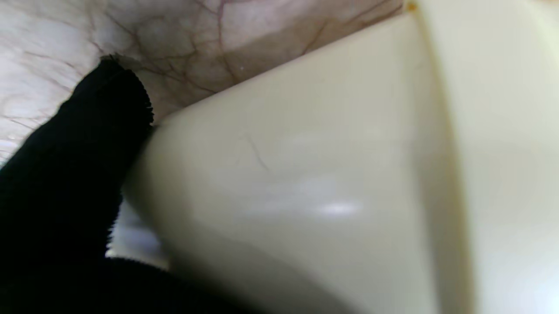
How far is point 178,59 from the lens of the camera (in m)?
0.077

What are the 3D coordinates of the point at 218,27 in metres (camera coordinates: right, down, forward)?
(-0.016, -0.039, 0.068)

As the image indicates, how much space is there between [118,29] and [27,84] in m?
0.048

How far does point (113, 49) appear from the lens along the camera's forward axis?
73mm

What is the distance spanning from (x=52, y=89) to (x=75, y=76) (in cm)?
1.4

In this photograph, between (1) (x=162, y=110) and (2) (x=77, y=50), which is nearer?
(2) (x=77, y=50)

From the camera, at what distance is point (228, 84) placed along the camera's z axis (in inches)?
3.43

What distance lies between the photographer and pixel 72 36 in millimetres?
69

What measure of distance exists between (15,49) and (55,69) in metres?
0.010

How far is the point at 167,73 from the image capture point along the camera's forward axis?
82mm

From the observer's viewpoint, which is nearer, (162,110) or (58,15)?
(58,15)

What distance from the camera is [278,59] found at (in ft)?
0.257

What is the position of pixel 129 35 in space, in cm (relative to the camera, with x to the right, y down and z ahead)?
(-4.2, -3.8, 7.0)

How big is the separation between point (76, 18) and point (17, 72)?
0.037 meters

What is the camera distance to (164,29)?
68mm

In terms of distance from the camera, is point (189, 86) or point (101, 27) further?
point (189, 86)

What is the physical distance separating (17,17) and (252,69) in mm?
66

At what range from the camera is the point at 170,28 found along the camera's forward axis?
0.223ft

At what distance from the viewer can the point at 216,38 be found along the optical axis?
0.071 m

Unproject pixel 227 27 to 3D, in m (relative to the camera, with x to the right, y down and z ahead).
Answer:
(-0.013, -0.039, 0.068)

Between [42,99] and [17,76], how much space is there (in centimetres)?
1.1
